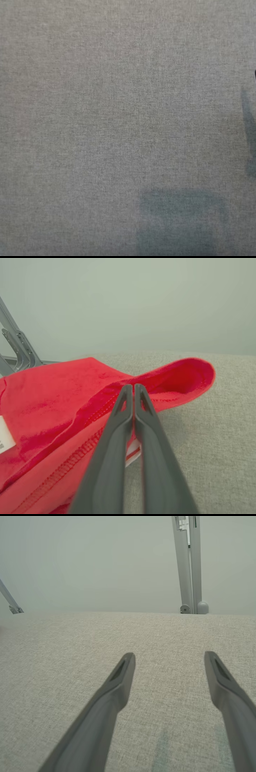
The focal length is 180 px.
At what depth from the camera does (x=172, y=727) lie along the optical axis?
14.7cm

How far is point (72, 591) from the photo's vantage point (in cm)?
83.7

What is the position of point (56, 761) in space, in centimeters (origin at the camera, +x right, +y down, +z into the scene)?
(-2.1, 3.5, 5.7)

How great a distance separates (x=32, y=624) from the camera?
0.440 m

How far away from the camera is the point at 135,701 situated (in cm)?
18.0

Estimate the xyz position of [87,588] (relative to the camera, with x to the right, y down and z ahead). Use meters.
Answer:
(-0.166, -0.233, 0.786)

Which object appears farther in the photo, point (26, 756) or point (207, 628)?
point (207, 628)

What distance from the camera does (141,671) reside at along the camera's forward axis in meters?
0.211

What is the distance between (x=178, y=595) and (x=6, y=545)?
78.9cm

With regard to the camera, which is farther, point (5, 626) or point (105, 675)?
point (5, 626)

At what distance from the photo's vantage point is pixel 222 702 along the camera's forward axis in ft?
0.247

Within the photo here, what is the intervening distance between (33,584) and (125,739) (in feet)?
3.196

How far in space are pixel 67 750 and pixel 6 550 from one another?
106.5cm

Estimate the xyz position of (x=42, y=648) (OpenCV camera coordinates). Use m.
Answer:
(-0.142, 0.007, 0.328)

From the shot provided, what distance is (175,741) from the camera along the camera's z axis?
0.453ft

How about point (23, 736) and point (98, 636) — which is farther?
point (98, 636)

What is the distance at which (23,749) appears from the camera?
0.591 feet

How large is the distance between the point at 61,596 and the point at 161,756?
88.8 centimetres

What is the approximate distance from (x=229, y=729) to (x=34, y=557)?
0.954 metres

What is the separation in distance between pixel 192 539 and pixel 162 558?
105 mm

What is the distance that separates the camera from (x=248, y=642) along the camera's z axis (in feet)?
0.665

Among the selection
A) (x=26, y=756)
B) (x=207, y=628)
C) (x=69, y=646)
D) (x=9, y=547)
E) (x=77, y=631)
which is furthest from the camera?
(x=9, y=547)

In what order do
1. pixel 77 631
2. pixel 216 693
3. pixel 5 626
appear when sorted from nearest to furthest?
pixel 216 693 → pixel 77 631 → pixel 5 626
